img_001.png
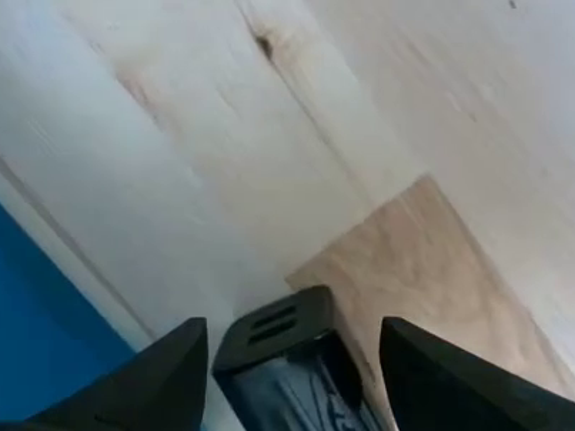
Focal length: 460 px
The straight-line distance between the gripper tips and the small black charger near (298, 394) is 1.4 centimeters.
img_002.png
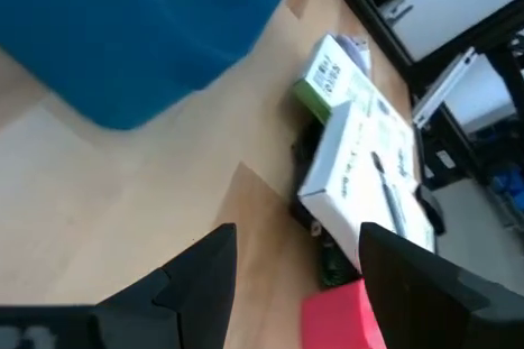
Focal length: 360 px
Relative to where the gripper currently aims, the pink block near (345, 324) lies 2.5 centimeters right and 6.8 centimeters down.
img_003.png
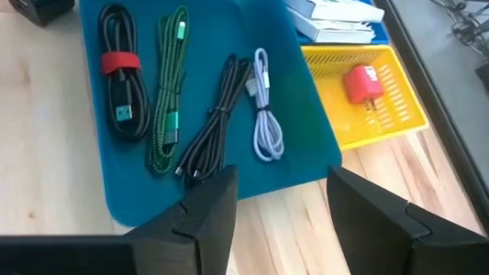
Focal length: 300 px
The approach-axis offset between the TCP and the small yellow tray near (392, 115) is 27.2 centimeters.
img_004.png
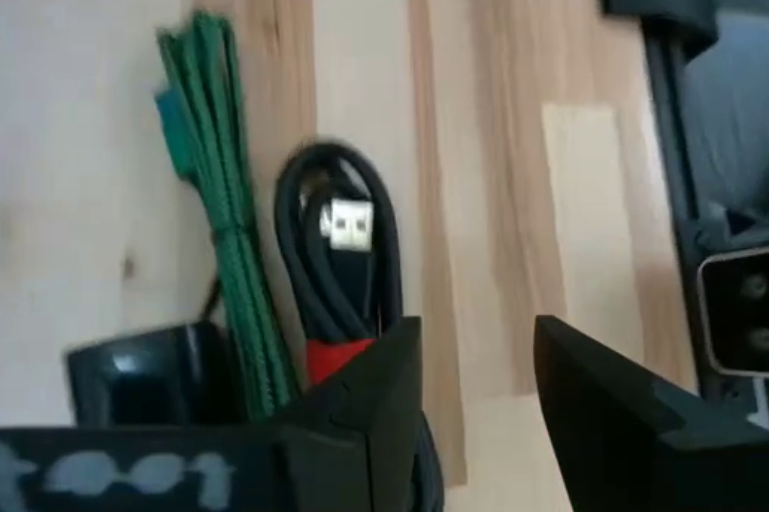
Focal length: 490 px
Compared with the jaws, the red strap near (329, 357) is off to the left.
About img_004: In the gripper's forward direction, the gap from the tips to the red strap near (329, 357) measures 1.8 centimeters.
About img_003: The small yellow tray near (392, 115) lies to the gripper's right.
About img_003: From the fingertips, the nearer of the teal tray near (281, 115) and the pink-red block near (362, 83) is the teal tray.
